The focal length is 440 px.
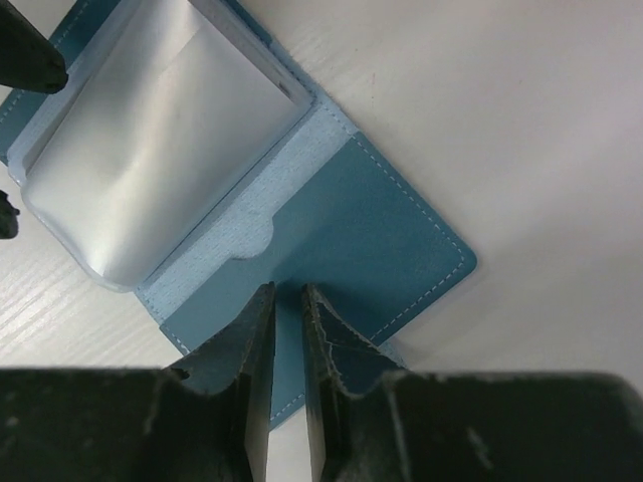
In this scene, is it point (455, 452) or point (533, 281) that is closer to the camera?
point (455, 452)

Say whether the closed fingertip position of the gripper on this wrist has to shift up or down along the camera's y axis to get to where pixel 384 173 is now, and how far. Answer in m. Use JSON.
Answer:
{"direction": "up", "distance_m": 0.040}

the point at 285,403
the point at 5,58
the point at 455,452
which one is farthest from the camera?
the point at 285,403

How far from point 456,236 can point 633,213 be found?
0.051 m

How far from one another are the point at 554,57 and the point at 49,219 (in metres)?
0.172

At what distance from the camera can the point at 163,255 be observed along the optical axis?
0.152 meters

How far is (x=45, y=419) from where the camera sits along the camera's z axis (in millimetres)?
30

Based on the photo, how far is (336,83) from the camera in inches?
5.73

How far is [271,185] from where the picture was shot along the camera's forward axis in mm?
148

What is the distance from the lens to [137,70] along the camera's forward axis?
0.131 metres

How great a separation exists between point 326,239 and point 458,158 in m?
0.050

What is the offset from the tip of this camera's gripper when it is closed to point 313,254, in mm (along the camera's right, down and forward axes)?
(9, -13, -1)

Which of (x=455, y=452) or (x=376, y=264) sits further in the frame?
(x=376, y=264)

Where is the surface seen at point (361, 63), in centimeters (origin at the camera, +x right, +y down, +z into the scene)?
(1.3, -5.8, 14.4)

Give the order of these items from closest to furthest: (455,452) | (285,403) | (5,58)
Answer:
(455,452) < (5,58) < (285,403)

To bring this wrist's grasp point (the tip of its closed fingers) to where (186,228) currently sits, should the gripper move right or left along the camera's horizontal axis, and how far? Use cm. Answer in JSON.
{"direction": "left", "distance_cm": 3.5}

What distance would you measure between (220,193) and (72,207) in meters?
0.051

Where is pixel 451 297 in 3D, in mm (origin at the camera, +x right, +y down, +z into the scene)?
(43, 19, 149)

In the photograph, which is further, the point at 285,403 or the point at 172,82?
the point at 285,403

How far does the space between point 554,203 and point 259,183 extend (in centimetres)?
9.4

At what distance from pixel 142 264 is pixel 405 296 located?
9.2 centimetres

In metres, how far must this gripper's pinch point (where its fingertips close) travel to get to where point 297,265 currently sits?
0.010

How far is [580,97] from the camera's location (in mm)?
135

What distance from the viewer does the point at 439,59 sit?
140 millimetres

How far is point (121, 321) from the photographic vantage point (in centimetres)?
17.1

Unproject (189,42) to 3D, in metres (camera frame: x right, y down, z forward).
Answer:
(-0.040, -0.059, 0.127)

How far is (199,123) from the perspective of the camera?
13.3 centimetres
